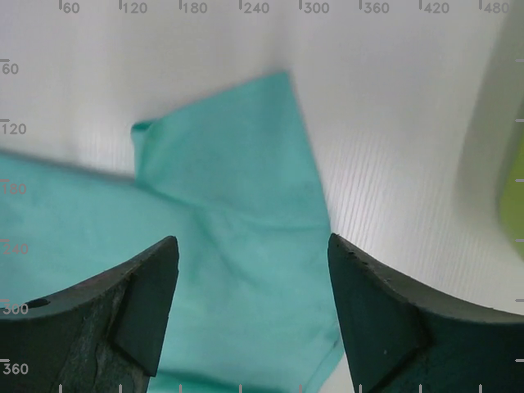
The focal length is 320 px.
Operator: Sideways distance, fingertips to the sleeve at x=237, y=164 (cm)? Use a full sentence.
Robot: The side-to-side move that centers the gripper on the sleeve at x=237, y=164 is 1.8 cm to the left.
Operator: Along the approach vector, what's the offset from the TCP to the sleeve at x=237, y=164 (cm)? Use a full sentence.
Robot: The forward offset of the sleeve at x=237, y=164 from the gripper's fingertips along the gripper's pointing direction is 13.0 cm.
